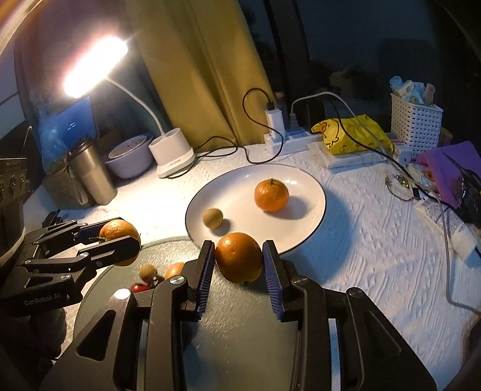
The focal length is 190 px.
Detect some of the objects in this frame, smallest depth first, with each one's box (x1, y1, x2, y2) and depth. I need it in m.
red cherry tomato: [130, 283, 150, 293]; 0.164 m
small brown longan: [202, 208, 224, 229]; 0.224 m
yellow tissue pack: [312, 115, 393, 155]; 0.271 m
white plate: [185, 164, 326, 254]; 0.285 m
white power strip: [264, 128, 323, 155]; 0.345 m
purple bowl: [104, 134, 153, 179]; 0.402 m

